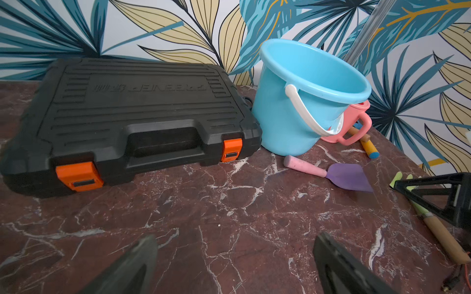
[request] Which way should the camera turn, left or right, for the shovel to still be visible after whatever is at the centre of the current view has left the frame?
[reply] right
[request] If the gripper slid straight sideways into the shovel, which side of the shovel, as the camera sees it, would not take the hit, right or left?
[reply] right
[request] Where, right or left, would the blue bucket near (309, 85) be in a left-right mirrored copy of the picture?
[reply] left
